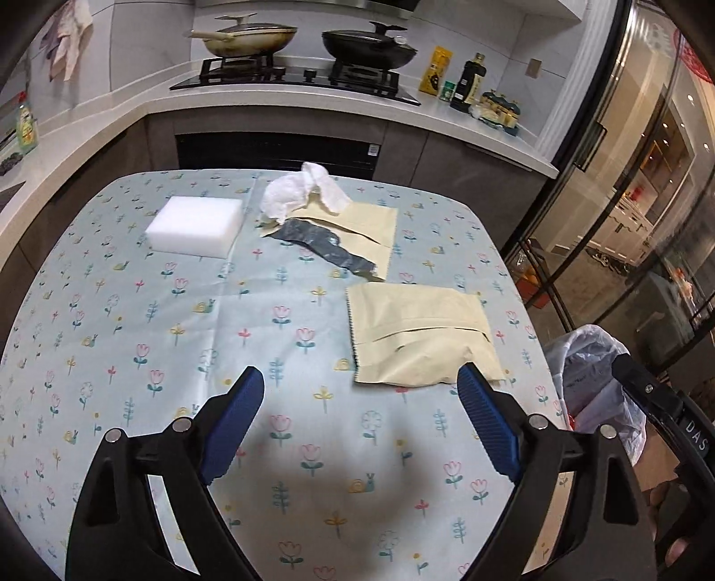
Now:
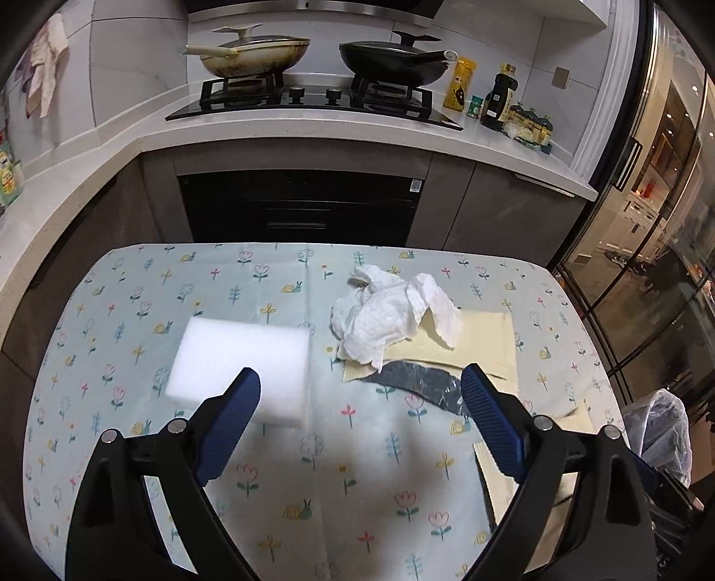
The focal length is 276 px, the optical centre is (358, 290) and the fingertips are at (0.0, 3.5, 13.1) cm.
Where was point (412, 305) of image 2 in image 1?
[305, 181]
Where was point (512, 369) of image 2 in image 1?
[387, 239]
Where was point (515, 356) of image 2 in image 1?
[392, 232]
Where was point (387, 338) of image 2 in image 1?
[288, 204]
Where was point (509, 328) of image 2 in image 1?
[393, 216]
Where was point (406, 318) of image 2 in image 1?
[302, 191]
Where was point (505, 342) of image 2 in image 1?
[386, 223]
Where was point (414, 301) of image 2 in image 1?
[306, 178]
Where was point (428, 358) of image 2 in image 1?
[315, 216]
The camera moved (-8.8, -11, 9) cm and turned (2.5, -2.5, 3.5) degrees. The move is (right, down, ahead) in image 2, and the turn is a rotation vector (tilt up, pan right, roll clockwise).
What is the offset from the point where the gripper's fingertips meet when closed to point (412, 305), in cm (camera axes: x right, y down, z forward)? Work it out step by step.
In image 1: (305, 181)
Lens distortion: too large to triangulate
Depth ≈ 18.4 cm
Right of the camera = (x - centre x) × depth / focal length = (412 - 358) × 18.4 / 276 = 3.6 cm
Down from the camera = (y - centre y) × depth / focal length = (305 - 290) × 18.4 / 276 = 1.0 cm
From the fingertips = (right, down, depth) - fingertips = (3.6, 1.0, 18.4) - (0.0, 3.5, 13.1) = (3.6, -2.5, 5.3) cm
Would closing now pinch that exact spot? no
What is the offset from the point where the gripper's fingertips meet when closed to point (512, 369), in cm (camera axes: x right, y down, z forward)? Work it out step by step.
In image 1: (387, 239)
Lens distortion: too large to triangulate
Depth ≈ 20.1 cm
Right of the camera ≈ 13.1 cm
Down from the camera ≈ 6.7 cm
From the fingertips = (right, down, depth) - fingertips = (13.1, 6.7, 20.1) - (0.0, 3.5, 13.1) = (13.1, 3.2, 7.0) cm
Would closing now pinch that exact spot? no
